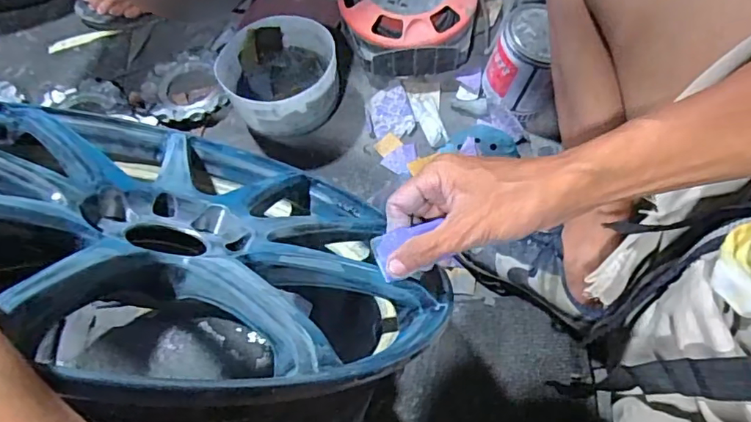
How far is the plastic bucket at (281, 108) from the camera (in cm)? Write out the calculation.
Opposite edges: (215, 77), (340, 77)
Physical span ≈ 17.7 cm
Span in the image = 340 - 215 = 125 px
Focal length ≈ 520 px
Depth = focal length · physical span / span in the image = 520 · 17.7 / 125 = 73.6 cm
